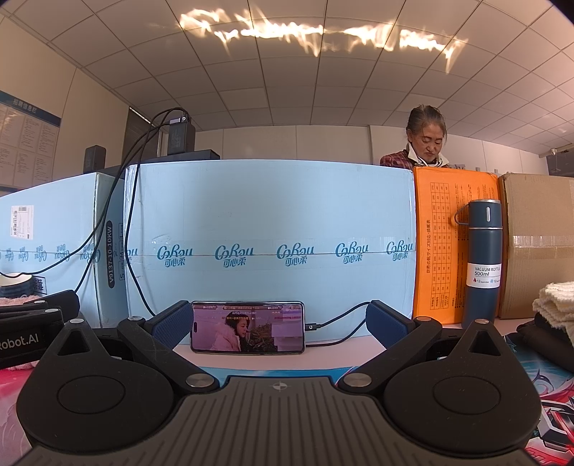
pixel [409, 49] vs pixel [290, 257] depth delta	1459 mm
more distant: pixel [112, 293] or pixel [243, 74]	Pixel [243, 74]
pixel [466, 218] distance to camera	394 mm
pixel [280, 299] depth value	379 mm
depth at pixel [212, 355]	339 mm
